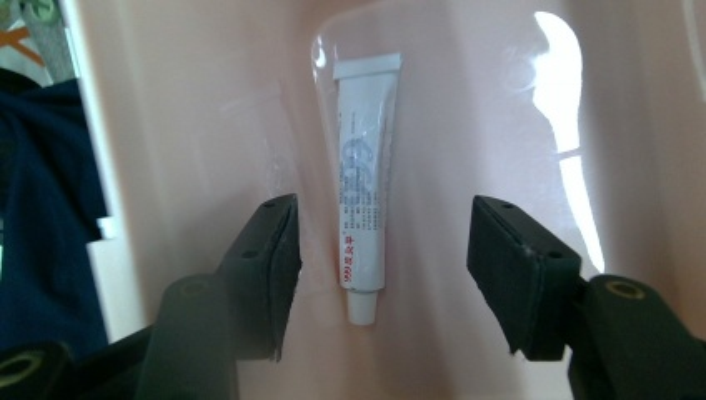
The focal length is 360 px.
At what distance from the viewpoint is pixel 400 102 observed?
0.577 feet

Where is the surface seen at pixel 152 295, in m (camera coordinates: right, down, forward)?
(-0.041, 0.020, 0.074)

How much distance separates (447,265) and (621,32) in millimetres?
126

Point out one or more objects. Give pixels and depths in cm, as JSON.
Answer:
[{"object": "white tube", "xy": [363, 207], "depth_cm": 17.0}]

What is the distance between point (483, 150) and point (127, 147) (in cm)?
14.5

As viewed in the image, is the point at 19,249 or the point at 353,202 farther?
the point at 19,249

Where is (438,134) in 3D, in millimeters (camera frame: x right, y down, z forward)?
(42, -31, 174)

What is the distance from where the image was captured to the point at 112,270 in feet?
0.249

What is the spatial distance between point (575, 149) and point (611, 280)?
0.375 feet

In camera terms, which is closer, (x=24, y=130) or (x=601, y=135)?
(x=601, y=135)

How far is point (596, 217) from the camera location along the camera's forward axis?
0.161 m

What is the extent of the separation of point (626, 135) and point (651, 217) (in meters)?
0.037

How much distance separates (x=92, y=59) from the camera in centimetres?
7.2

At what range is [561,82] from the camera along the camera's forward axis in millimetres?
159

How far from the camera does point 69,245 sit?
0.865 feet

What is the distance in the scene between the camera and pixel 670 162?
15.1cm

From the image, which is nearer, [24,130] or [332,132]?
[332,132]

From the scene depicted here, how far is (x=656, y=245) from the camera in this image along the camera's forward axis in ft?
0.511
